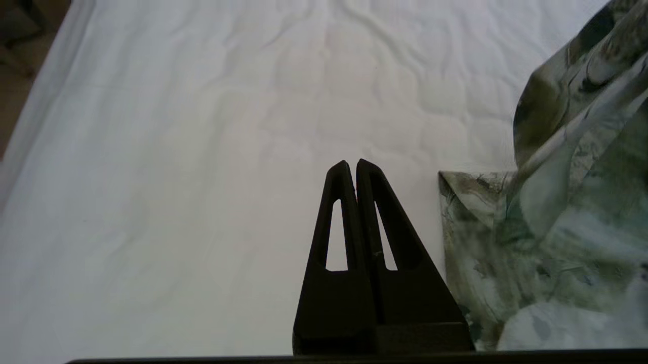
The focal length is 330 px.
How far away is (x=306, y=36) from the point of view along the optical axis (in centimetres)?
43.4

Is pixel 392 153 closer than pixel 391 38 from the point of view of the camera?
Yes

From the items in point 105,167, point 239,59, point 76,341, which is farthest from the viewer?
point 239,59

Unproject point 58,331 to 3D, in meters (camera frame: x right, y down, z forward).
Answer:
(-0.242, 0.135, 0.293)

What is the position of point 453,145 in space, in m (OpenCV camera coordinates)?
(0.157, -0.047, 0.395)

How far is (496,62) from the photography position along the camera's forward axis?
449mm

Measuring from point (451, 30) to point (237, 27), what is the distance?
0.983ft

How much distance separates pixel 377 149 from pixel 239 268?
0.200 meters

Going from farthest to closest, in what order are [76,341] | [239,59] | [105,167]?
[239,59]
[105,167]
[76,341]

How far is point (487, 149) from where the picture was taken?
1.303 feet

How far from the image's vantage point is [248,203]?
1.139ft

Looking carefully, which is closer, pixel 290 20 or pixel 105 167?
pixel 105 167

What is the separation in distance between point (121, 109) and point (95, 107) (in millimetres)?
28

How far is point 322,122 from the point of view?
1.277 ft

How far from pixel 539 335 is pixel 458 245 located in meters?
0.114

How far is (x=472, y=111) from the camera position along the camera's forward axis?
41.8 cm

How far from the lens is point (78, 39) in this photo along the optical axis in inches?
15.51

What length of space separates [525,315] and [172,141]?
0.416m

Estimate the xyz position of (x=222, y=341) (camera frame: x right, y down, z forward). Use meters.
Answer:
(-0.095, 0.147, 0.302)

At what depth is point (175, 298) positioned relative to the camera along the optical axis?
31.0 centimetres

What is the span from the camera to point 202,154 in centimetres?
36.1

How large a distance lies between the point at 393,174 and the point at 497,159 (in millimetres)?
134

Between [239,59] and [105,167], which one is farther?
[239,59]
